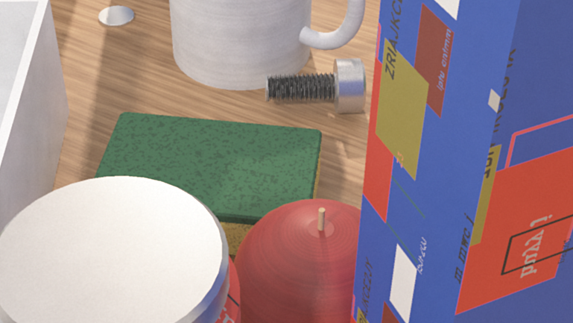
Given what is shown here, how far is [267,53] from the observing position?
1.765 feet

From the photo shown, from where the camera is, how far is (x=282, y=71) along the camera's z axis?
1.815ft

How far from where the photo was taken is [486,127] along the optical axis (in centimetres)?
23.1

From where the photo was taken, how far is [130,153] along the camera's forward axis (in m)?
0.466

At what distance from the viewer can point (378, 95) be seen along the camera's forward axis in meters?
0.281

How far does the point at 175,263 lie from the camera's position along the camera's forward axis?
0.951ft

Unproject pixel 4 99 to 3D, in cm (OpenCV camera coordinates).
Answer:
(-15.6, -3.4, 52.2)

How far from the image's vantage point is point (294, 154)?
46.6 centimetres

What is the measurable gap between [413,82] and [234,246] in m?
0.208

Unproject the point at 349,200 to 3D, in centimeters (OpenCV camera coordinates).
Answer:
(3.2, 2.0, 48.4)

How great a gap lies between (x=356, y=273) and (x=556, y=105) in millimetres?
124

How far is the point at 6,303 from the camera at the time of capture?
0.909 feet

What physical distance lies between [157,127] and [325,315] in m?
0.162

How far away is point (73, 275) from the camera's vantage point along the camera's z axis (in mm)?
286

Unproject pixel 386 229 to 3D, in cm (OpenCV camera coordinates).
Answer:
(3.2, 2.2, 30.2)
